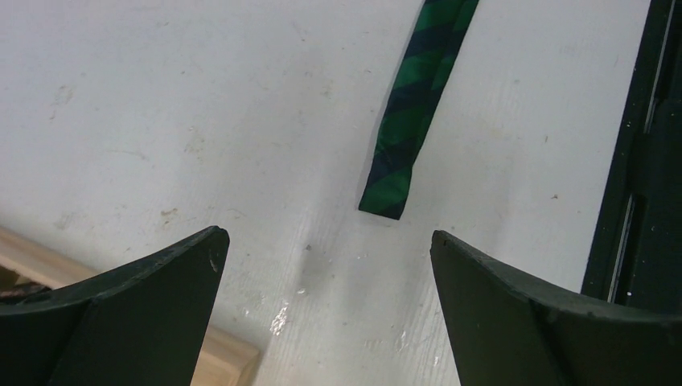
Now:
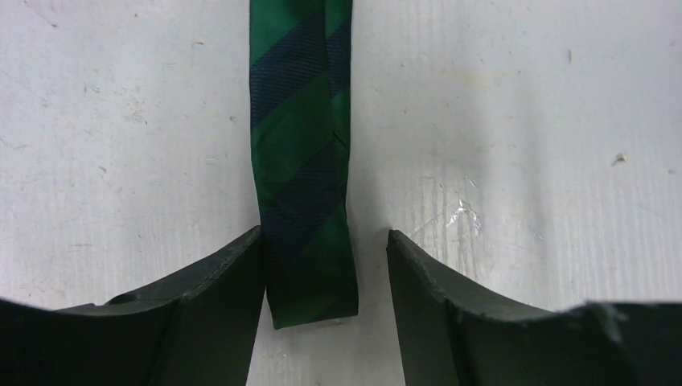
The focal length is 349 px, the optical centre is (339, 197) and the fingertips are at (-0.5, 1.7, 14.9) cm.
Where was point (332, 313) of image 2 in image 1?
[389, 214]
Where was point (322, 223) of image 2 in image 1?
[398, 169]
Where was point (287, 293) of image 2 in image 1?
[374, 195]
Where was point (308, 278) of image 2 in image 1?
[386, 192]
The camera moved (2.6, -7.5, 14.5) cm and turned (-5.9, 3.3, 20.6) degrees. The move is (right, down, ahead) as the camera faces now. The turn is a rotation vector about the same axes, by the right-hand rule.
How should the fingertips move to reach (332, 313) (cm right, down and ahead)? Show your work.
Match in image 1: (389, 214)
Lens distortion: small
Corrected for the turn = (389, 214) rotated by (5.9, -3.3, -20.6) degrees = (366, 164)
Disparity in y = 164 − 313 = -149 px
Pixels from centre = 164 − 197 = -33 px
Depth = (focal length × move down − pixels from centre × move ahead) / disparity = (349 × (-7.5) − (-33) × 14.5) / (-149) = (-2617.5 − (-478.5)) / (-149) = -2139 / (-149) = 14.4 cm
Right of the camera = (x − centre x) × depth / focal length = (332 − 339) × 14.4 / 349 = -0.3 cm
Down from the camera = (y − centre y) × depth / focal length = (313 − 197) × 14.4 / 349 = 4.8 cm
From the fingertips = (right, down, depth) − fingertips = (-0.3, 4.8, 14.4) − (-0.5, 1.7, 14.9) = (0.2, 3.1, -0.5) cm
Between the fingers? maybe
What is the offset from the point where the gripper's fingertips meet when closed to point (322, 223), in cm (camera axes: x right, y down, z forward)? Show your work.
Match in image 1: (398, 169)
Lens distortion: small
Corrected for the turn = (398, 169) rotated by (5.9, -3.3, -20.6) degrees = (359, 118)
Disparity in y = 118 − 223 = -105 px
Pixels from centre = 118 − 197 = -79 px
Depth = (focal length × move down − pixels from centre × move ahead) / disparity = (349 × (-7.5) − (-79) × 14.5) / (-105) = (-2617.5 − (-1145.5)) / (-105) = -1472 / (-105) = 14.0 cm
Right of the camera = (x − centre x) × depth / focal length = (322 − 339) × 14.0 / 349 = -0.7 cm
Down from the camera = (y − centre y) × depth / focal length = (223 − 197) × 14.0 / 349 = 1.0 cm
From the fingertips = (right, down, depth) − fingertips = (-0.7, 1.0, 14.0) − (-0.5, 1.7, 14.9) = (-0.2, -0.7, -0.9) cm
Between the fingers? maybe
